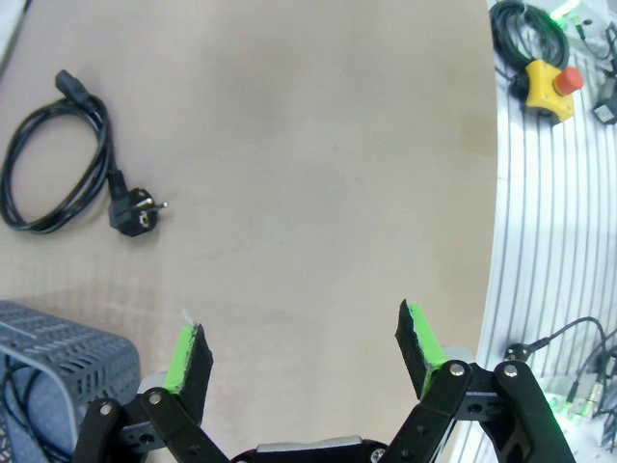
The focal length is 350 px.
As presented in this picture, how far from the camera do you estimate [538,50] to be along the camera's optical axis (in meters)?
0.458

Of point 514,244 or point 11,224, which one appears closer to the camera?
point 11,224

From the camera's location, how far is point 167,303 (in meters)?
0.283

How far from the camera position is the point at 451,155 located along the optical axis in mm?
297

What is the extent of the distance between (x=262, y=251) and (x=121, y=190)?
0.135 m

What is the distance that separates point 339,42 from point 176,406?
32.2cm

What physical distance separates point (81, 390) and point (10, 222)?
217 mm

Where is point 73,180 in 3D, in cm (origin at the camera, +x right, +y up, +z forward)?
(-22.9, 5.4, 28.4)

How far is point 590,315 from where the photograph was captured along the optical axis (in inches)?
17.39

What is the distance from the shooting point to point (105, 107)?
280 millimetres

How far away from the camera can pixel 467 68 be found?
0.993ft

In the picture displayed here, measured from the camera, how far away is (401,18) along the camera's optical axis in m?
0.303

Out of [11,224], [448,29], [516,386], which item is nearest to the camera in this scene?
[516,386]

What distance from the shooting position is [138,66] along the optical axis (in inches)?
11.45

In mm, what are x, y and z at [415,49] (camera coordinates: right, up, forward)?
(106, 185, 301)

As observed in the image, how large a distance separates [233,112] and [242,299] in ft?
0.534

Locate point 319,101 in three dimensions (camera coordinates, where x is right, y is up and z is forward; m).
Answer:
(0.009, 0.119, 0.295)

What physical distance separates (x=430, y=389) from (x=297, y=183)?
22.8cm

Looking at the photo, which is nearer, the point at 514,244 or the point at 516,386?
the point at 516,386

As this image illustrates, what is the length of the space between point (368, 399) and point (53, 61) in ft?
1.606

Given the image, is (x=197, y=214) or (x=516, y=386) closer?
(x=516, y=386)

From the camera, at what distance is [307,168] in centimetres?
29.2

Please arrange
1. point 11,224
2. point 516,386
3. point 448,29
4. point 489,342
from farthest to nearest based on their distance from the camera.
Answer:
1. point 489,342
2. point 448,29
3. point 11,224
4. point 516,386
